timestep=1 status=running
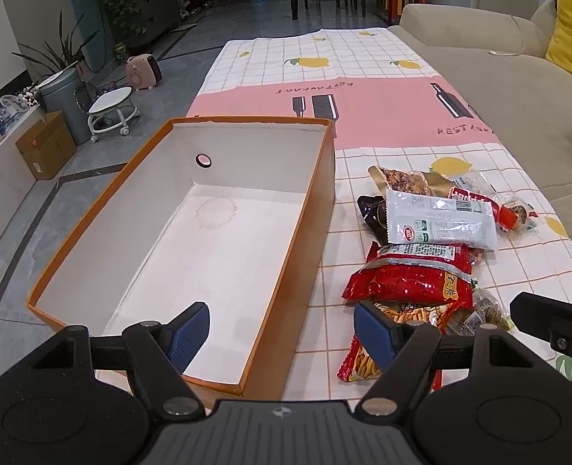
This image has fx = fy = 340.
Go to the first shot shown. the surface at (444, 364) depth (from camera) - 0.088 meters
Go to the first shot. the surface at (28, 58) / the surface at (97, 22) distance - 1.020 meters
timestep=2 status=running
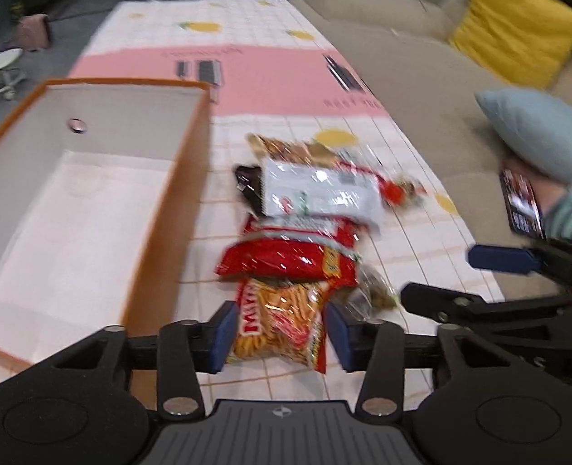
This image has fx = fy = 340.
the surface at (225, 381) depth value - 0.252 meters
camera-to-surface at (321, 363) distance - 0.247 meters
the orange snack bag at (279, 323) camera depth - 0.260 meters
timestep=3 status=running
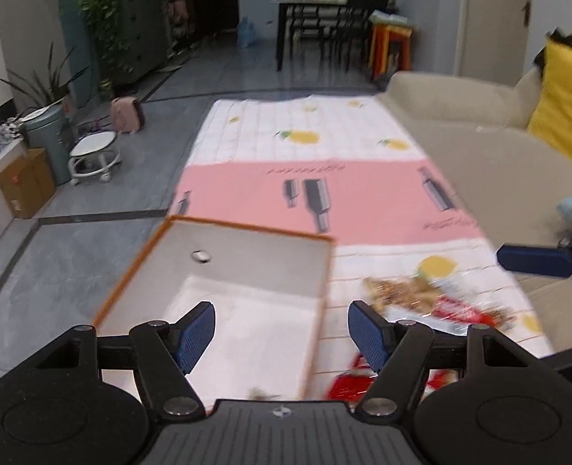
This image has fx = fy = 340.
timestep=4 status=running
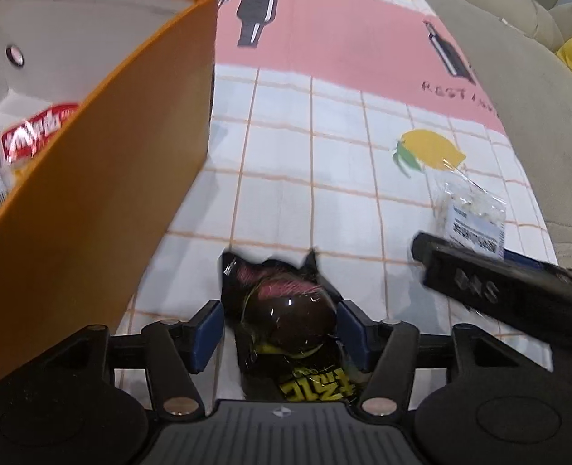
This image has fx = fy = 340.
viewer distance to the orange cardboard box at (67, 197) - 0.078 meters
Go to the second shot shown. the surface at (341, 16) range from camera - 0.903 meters
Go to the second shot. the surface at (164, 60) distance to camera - 0.550 meters
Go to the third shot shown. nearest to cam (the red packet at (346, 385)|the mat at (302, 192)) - The red packet
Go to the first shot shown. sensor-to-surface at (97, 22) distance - 2.065 meters
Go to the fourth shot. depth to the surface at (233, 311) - 0.152 meters
